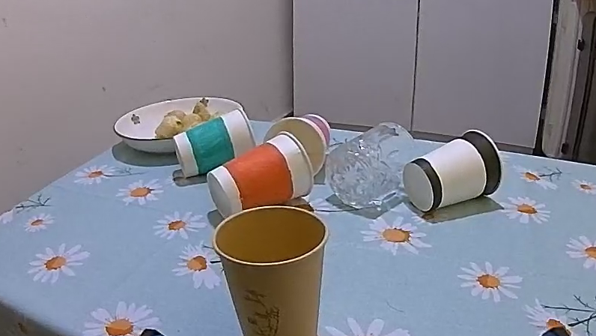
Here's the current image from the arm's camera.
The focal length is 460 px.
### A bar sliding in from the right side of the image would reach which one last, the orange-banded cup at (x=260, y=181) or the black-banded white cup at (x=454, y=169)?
the orange-banded cup

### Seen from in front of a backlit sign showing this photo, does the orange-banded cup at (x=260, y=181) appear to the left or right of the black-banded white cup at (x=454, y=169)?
left

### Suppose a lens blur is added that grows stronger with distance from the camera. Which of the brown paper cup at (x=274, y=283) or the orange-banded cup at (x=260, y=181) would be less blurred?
the brown paper cup

